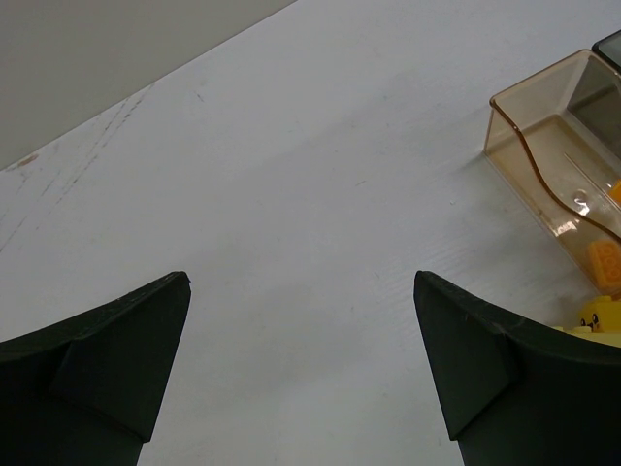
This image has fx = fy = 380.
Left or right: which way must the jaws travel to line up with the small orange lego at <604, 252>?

Hmm, right.

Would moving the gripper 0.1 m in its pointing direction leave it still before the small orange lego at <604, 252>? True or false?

False

